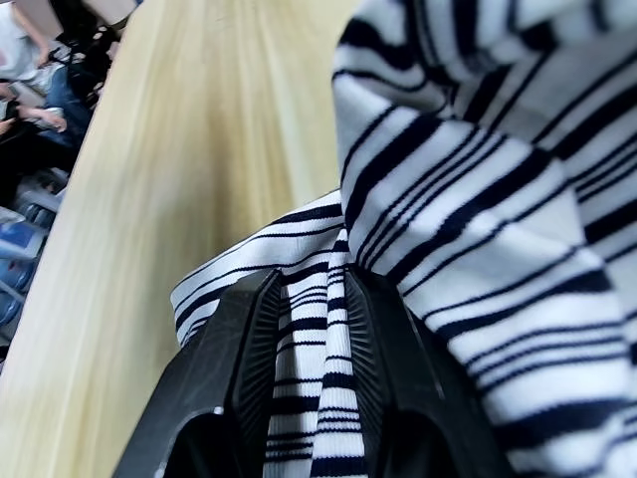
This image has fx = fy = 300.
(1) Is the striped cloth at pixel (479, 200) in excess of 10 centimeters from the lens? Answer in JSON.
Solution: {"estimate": false}
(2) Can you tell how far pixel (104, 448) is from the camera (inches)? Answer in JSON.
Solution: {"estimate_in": 4.6}
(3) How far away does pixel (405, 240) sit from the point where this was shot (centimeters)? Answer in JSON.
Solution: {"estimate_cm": 7.2}
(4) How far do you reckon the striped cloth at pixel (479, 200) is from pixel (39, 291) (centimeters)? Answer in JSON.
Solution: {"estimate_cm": 27.8}
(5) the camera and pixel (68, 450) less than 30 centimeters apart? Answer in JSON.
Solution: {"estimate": true}
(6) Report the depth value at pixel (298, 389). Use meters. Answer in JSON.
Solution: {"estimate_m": 0.085}
